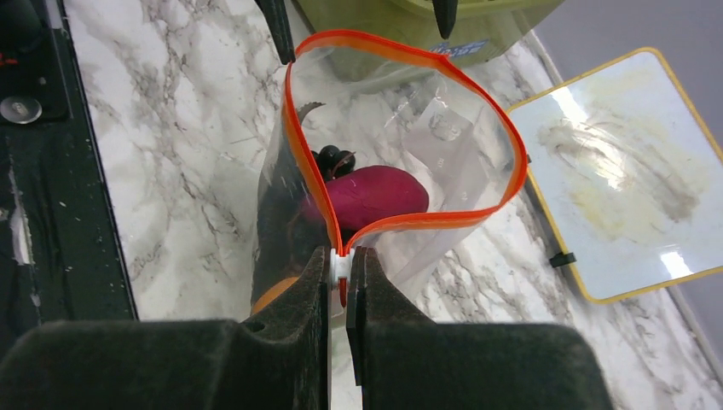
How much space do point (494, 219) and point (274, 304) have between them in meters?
0.462

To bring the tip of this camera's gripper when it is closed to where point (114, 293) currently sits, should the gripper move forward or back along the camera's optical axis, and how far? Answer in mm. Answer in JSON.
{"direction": "forward", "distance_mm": 173}

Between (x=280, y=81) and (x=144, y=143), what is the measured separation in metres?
0.173

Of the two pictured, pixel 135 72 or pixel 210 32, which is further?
pixel 210 32

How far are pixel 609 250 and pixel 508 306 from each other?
0.155 meters

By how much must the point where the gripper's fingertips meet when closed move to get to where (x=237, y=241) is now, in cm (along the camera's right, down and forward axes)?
(-12.2, 1.6, 22.5)

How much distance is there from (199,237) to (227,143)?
0.110 metres

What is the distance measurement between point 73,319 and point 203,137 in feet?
0.671

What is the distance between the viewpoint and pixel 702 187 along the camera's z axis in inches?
17.75

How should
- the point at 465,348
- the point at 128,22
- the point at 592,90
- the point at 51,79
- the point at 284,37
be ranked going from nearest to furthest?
the point at 465,348, the point at 284,37, the point at 51,79, the point at 128,22, the point at 592,90

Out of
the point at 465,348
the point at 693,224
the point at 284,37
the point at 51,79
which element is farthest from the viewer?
the point at 693,224

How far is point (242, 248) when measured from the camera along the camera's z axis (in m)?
0.374

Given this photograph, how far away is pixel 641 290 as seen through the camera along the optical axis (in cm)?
46.3

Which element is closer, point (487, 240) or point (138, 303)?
point (138, 303)

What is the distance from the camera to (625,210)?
47.8 cm

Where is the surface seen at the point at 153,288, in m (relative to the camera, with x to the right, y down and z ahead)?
(-0.191, 0.073, 0.334)

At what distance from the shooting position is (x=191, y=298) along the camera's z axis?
0.342 metres

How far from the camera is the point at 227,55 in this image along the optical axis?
1.458ft

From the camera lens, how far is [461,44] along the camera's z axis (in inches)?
18.14

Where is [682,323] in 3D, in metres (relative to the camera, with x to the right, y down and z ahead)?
(0.502, 0.182, 0.576)

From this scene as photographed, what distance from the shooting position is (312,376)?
60mm

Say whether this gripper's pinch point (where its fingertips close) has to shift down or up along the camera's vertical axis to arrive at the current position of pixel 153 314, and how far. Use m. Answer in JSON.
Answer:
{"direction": "down", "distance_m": 0.077}

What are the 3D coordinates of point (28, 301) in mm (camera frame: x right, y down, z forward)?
(-272, 76, 297)

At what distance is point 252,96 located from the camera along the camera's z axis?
17.23 inches

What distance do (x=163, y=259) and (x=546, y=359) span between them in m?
0.376

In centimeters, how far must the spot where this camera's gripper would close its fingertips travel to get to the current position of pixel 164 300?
26.3

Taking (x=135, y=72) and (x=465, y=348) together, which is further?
(x=135, y=72)
